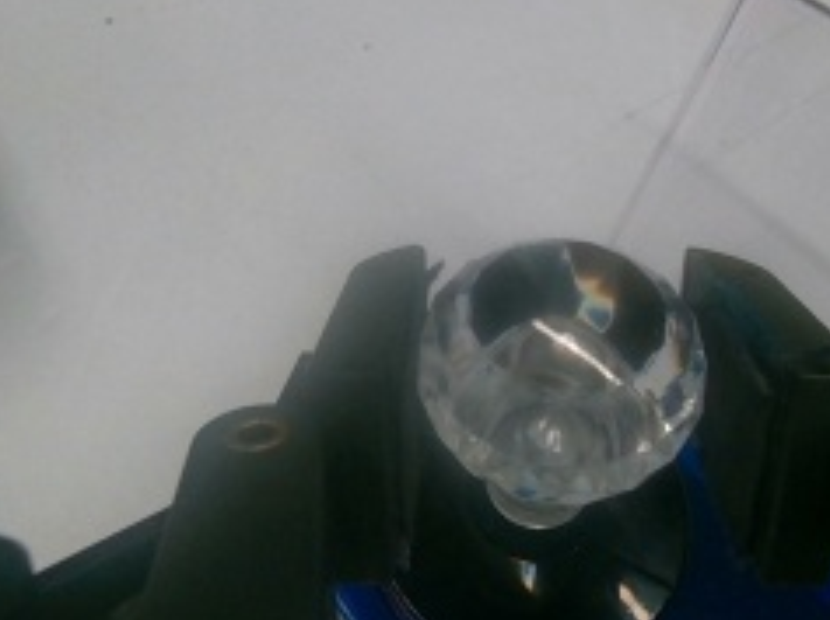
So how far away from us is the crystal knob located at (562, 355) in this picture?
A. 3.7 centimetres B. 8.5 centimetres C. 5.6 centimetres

B.

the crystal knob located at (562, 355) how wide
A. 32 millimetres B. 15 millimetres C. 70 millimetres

A.

